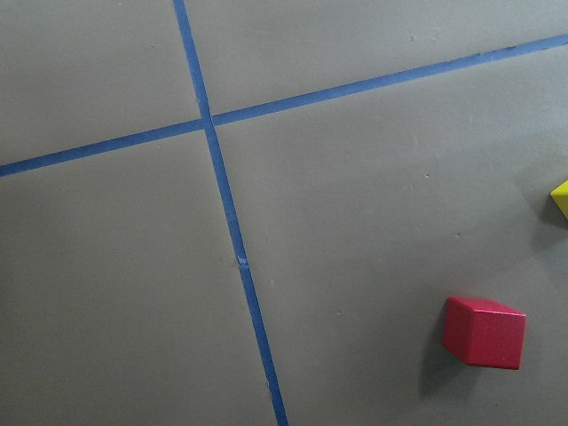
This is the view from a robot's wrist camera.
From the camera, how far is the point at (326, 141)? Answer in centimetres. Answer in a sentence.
Relative to the camera, the point at (326, 141) sits at a depth of 38.9 cm.
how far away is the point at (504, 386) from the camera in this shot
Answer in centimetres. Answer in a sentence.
Looking through the camera, the point at (504, 386) is about 40.1 cm away.
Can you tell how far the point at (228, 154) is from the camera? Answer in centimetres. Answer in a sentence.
In camera coordinates, the point at (228, 154) has a depth of 38.5 cm.
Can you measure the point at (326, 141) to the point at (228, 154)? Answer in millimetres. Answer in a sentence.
As the crow flies, the point at (326, 141) to the point at (228, 154) is 92 mm.
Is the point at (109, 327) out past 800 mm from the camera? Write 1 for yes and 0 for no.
0
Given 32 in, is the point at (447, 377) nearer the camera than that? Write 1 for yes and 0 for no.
1
